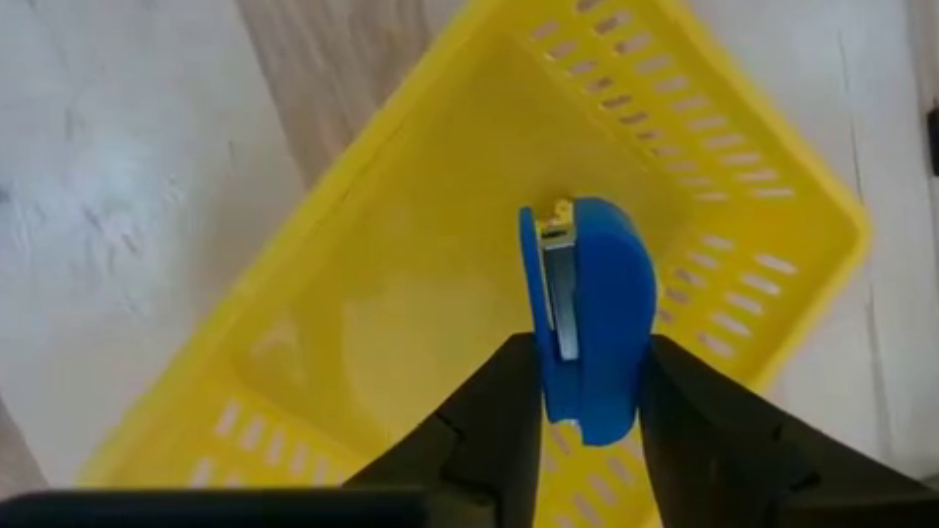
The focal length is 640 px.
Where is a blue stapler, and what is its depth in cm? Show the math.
Pixel: (588, 327)
Edges: (535, 330), (656, 312)
Apparent size = √((656 − 535)² + (330 − 312)²) = 122 px
Actual size ≈ 1.9 cm
Depth = focal length × actual size ÷ apparent size = 640 × 1.9 ÷ 122 = 10.0 cm
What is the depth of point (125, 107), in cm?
15.7
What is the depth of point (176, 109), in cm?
16.0
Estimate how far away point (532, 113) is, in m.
0.19
